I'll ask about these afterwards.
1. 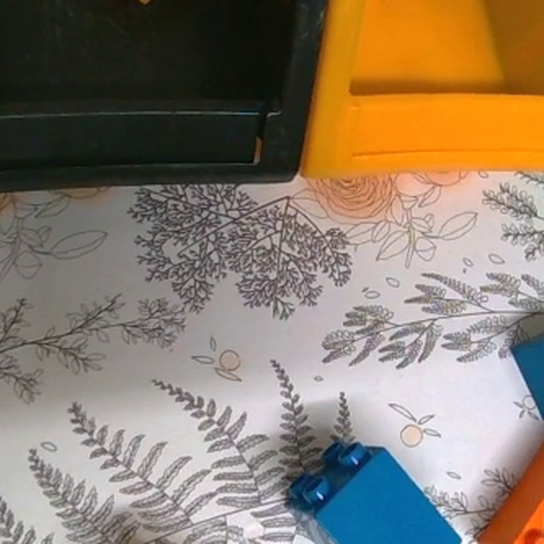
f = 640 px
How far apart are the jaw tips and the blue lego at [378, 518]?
117 mm
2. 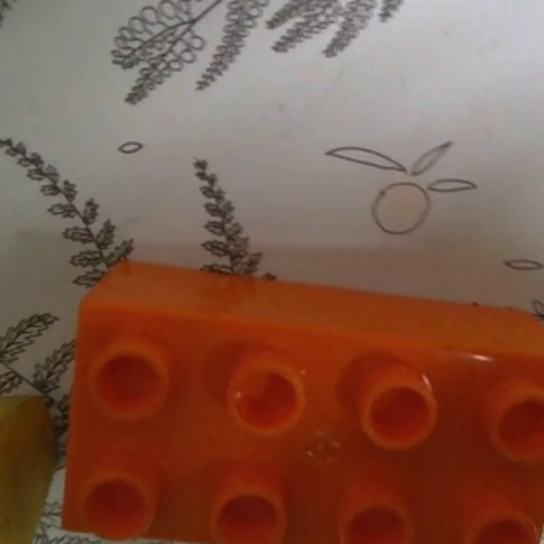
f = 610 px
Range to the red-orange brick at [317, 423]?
77 mm
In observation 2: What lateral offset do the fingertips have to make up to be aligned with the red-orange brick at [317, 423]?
left: 1 mm
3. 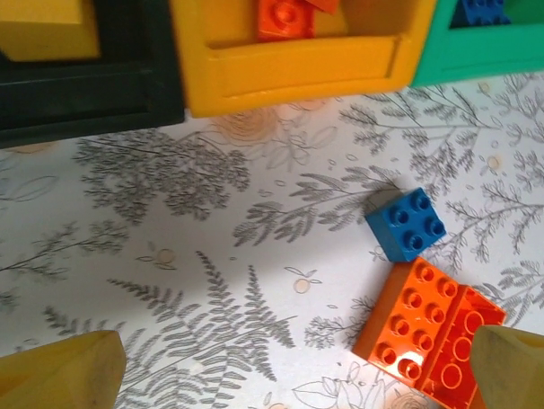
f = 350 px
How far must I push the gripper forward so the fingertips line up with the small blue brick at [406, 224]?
99 mm
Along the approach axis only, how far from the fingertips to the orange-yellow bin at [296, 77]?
109 mm
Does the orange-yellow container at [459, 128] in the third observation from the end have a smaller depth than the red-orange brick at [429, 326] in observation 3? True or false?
false
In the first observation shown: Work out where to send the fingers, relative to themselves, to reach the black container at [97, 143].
left: 40 mm, up: 22 mm, forward: 127 mm
